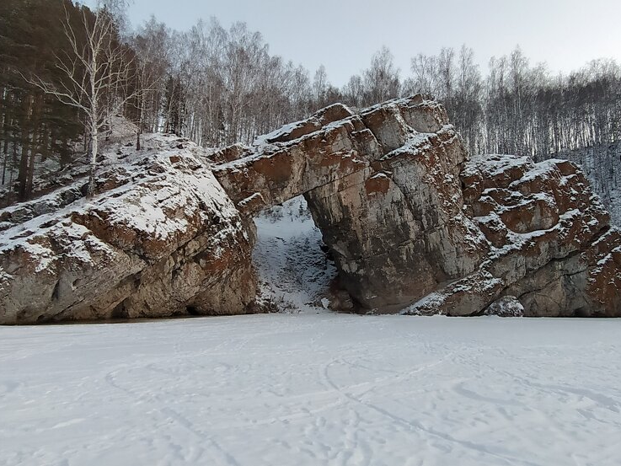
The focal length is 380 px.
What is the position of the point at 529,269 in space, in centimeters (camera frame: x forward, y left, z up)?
(2160, -1309, -217)

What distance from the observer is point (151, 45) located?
109 ft

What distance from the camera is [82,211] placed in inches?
626

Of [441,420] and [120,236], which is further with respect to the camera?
[120,236]

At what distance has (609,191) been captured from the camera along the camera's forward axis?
109 feet

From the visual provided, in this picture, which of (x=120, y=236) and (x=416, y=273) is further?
(x=416, y=273)

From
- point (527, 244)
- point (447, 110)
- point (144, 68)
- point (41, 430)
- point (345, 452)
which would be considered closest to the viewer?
point (345, 452)

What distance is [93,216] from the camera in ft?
52.4

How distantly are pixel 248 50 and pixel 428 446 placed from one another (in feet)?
113

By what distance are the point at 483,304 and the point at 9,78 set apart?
2892cm

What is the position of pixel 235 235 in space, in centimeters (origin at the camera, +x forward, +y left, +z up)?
(2012, 373, -14)

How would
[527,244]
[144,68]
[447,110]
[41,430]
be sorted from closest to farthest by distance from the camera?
[41,430] → [527,244] → [144,68] → [447,110]

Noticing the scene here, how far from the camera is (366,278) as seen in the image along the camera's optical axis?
22.2 metres

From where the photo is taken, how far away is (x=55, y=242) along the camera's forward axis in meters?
14.8

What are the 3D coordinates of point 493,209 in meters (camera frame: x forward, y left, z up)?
(22.90, -11.49, 1.47)

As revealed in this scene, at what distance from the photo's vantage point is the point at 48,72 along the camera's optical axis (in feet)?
75.4

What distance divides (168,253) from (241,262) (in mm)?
3991

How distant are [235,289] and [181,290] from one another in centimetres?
300

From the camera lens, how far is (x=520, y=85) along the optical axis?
3730 centimetres

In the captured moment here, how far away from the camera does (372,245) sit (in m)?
22.0

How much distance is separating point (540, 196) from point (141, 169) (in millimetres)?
22535

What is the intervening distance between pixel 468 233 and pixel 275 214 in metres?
18.7
